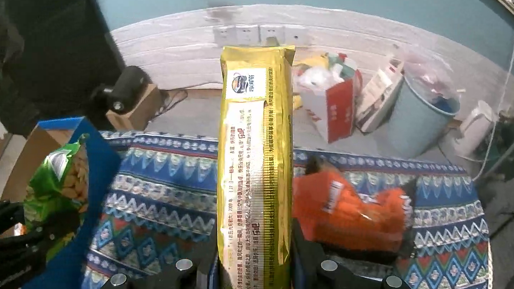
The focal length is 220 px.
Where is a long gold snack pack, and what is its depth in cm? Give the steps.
Location: (255, 188)
Endpoints: (215, 223), (291, 224)
Apparent size = sqrt((291 - 215)^2 + (224 - 223)^2) = 76 px
True size: about 3.2 cm
Distance from the camera = focal length * true size / apparent size = 220 * 3.2 / 76 = 9.3 cm
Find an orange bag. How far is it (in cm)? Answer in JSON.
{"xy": [358, 217], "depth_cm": 19.5}
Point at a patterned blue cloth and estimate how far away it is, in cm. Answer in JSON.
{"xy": [159, 195], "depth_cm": 29.2}
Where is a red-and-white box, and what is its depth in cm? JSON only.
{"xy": [334, 109], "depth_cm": 62.9}
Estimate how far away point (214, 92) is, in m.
0.94
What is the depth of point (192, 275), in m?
0.08
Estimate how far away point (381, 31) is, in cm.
54.0
